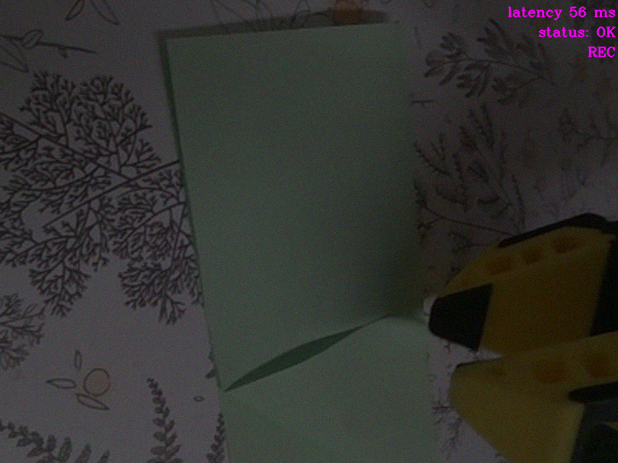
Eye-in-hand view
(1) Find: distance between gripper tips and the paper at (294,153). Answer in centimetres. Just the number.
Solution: 12.8
